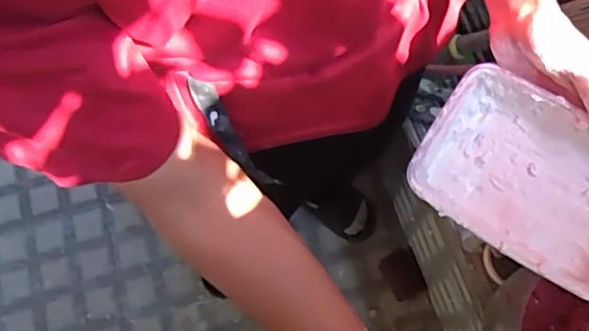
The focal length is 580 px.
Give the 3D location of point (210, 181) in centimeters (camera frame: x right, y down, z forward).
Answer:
(-5.8, 1.1, 41.8)

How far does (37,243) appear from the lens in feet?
4.996

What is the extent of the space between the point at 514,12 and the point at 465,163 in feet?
0.396

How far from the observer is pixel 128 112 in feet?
1.104

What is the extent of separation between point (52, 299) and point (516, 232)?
1.328m

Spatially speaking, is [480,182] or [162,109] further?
[480,182]

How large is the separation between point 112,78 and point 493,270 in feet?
2.319

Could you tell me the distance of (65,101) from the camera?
311 millimetres

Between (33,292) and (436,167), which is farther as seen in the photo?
(33,292)

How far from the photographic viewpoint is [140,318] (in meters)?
1.447

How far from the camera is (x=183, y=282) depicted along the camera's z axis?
4.821ft

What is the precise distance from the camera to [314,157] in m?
1.272

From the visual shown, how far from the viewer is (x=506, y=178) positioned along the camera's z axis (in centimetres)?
43.5

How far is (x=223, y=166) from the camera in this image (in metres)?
0.438

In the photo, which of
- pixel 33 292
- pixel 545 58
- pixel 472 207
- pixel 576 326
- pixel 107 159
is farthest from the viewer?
pixel 33 292

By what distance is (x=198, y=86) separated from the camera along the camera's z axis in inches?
18.77

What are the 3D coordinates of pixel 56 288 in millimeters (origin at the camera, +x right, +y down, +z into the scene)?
(-575, 300, 1490)

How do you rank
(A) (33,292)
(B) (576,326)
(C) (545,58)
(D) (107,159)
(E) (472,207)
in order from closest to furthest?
(D) (107,159)
(C) (545,58)
(E) (472,207)
(B) (576,326)
(A) (33,292)

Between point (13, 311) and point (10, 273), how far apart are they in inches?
3.70

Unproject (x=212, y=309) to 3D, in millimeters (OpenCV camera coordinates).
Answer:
(-195, 351, 1449)

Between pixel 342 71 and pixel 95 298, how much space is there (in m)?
1.192

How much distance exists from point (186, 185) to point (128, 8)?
0.142 meters

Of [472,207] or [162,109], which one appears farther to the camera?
[472,207]
